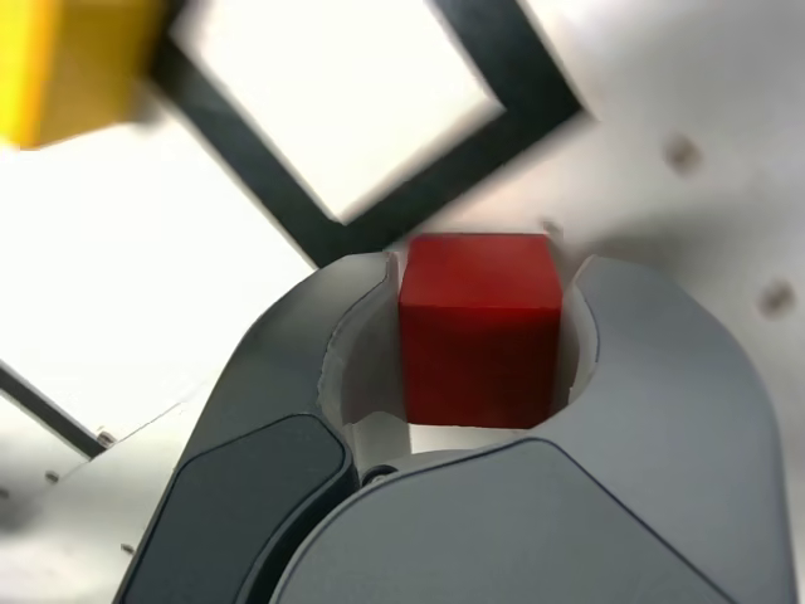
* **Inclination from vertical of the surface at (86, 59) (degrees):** 0°
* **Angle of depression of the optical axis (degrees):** 57°
